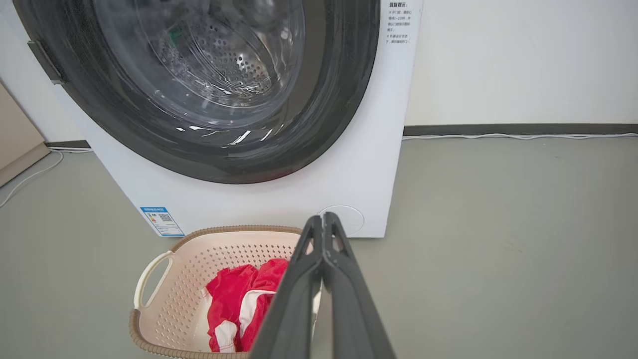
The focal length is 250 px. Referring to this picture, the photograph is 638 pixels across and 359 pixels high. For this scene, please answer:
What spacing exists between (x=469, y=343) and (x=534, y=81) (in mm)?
910

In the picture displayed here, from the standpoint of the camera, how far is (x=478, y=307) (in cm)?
49.7

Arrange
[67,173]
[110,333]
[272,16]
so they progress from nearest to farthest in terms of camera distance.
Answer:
[272,16] → [110,333] → [67,173]

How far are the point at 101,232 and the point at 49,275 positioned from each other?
0.177 meters

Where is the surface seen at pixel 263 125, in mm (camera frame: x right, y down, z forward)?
(-100, -132, 441)

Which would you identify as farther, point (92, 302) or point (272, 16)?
point (92, 302)

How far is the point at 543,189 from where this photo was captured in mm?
715

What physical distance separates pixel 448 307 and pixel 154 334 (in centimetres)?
57.8

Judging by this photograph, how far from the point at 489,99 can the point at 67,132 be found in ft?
5.989

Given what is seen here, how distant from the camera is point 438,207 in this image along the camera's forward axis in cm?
71.8

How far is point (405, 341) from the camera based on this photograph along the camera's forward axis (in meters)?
0.469

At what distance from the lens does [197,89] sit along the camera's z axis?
441 mm

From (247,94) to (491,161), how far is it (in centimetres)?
83.4

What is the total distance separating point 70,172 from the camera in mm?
1102

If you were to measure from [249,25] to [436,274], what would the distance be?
24.21 inches

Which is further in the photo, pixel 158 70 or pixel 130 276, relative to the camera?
pixel 130 276

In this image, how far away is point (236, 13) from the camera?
1.227 ft

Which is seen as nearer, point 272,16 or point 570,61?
point 272,16

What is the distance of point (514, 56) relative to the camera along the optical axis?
782 mm

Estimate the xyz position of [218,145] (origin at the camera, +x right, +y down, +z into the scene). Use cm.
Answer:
(-18.8, -10.0, 45.9)

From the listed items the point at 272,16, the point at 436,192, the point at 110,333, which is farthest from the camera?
the point at 436,192

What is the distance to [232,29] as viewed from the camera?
392 millimetres

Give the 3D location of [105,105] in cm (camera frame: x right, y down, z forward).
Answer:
(-37.4, -16.3, 41.9)
